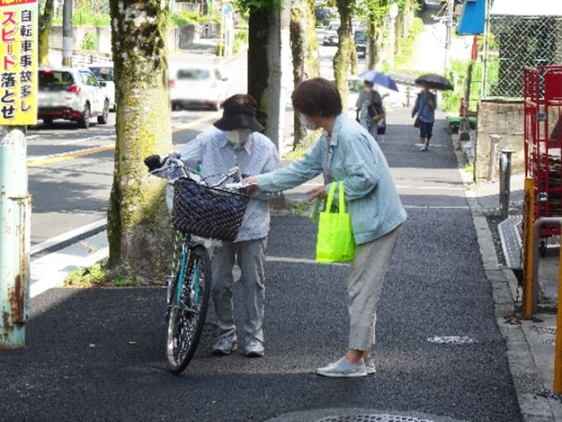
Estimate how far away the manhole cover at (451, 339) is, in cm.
857.8
